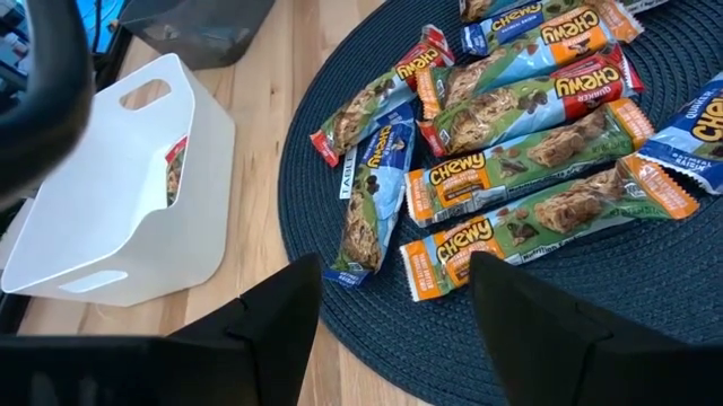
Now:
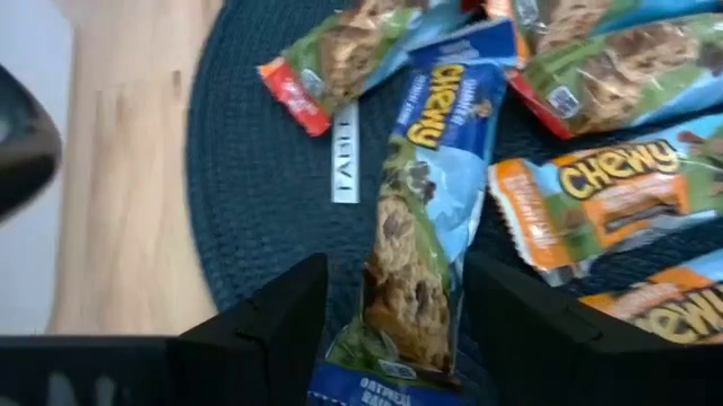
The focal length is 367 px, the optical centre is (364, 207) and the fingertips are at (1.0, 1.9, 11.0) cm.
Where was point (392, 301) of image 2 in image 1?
[351, 236]
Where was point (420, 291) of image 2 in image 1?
[361, 230]
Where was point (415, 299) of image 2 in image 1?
[359, 233]
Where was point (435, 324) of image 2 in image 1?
[366, 242]
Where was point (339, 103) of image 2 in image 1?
[343, 149]
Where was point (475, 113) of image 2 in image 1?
[394, 148]
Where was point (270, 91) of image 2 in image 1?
[315, 147]
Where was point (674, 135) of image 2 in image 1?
[492, 149]
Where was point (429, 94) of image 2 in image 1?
[378, 141]
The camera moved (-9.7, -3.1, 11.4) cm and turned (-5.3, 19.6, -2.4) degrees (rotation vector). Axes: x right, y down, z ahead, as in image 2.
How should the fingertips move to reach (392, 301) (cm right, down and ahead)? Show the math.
Match in image 1: (351, 236)
Lens distortion: small
Without the rotation = (351, 236) rotated by (5.3, -19.6, 2.4) degrees = (218, 199)
Disparity in x = 218 - 392 = -174 px
Pixels from centre = 218 - 364 = -146 px
Depth = (focal length × move right - pixels from centre × move ahead) / disparity = (367 × (-9.7) - (-146) × 11.4) / (-174) = (-3559.9 - (-1664.4)) / (-174) = -1895.5 / (-174) = 10.9 cm
Right of the camera = (x - centre x) × depth / focal length = (392 - 364) × 10.9 / 367 = 0.8 cm
Down from the camera = (y - centre y) × depth / focal length = (301 - 207) × 10.9 / 367 = 2.8 cm
From the fingertips = (right, down, depth) - fingertips = (0.8, 2.8, 10.9) - (1.0, 1.9, 11.0) = (-0.2, 0.9, -0.1) cm
If I closed now, would that point be between the fingertips? yes
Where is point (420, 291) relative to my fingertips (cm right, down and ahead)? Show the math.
Match in image 1: (361, 230)
Lens distortion: small
Without the rotation = (361, 230) rotated by (5.3, -19.6, 2.4) degrees = (230, 193)
Disparity in x = 230 - 420 = -190 px
Pixels from centre = 230 - 364 = -134 px
Depth = (focal length × move right - pixels from centre × move ahead) / disparity = (367 × (-9.7) - (-134) × 11.4) / (-190) = (-3559.9 - (-1527.6)) / (-190) = -2032.3 / (-190) = 10.7 cm
Right of the camera = (x - centre x) × depth / focal length = (420 - 364) × 10.7 / 367 = 1.6 cm
Down from the camera = (y - centre y) × depth / focal length = (291 - 207) × 10.7 / 367 = 2.4 cm
From the fingertips = (right, down, depth) - fingertips = (1.6, 2.4, 10.7) - (1.0, 1.9, 11.0) = (0.6, 0.5, -0.3) cm
If I closed now, would that point be between the fingertips? yes
